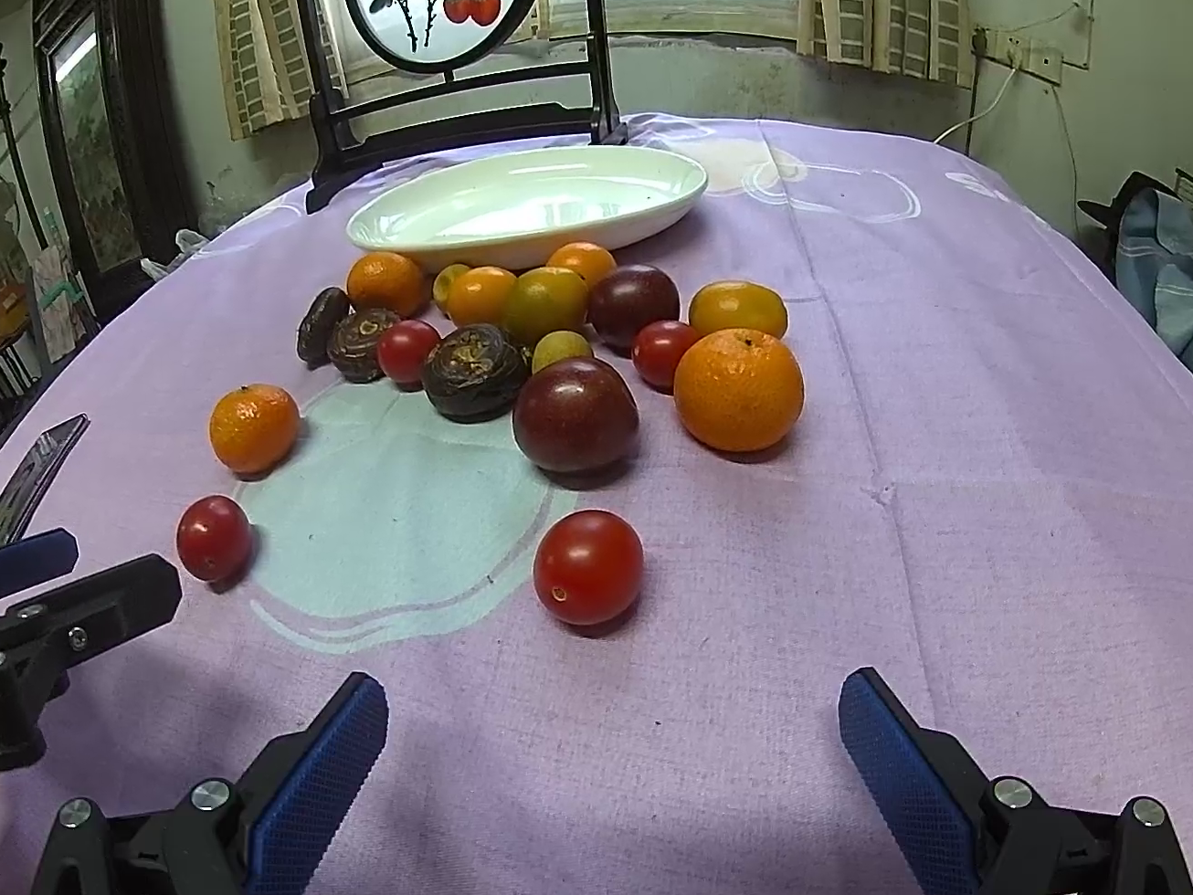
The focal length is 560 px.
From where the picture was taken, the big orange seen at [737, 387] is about 17.5 cm away.
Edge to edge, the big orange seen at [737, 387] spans 4.4 cm.
